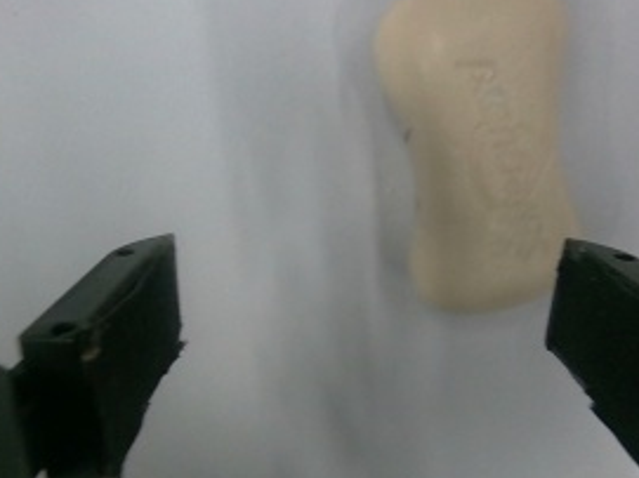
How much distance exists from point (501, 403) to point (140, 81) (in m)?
0.17

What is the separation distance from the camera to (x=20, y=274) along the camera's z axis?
0.16 meters

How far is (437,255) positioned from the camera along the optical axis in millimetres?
143

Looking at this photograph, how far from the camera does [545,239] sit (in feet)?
0.47

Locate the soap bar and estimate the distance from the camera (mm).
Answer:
(486, 140), 130 mm

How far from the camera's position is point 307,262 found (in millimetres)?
170

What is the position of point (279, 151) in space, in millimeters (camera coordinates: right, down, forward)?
(-12, -27, 159)

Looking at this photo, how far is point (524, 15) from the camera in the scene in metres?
0.13

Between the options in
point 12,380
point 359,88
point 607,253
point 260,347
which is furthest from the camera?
point 260,347

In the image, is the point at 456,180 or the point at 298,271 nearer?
the point at 456,180

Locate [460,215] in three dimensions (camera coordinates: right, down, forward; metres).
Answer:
(0.037, -0.006, 0.135)

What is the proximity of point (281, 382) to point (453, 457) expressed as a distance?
3.00 inches

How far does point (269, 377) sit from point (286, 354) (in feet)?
0.04

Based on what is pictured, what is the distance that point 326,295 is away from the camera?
0.572ft

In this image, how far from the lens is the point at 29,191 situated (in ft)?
0.51

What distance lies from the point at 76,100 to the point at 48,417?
0.11 m

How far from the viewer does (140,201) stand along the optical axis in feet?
0.52

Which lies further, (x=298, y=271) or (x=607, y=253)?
(x=298, y=271)
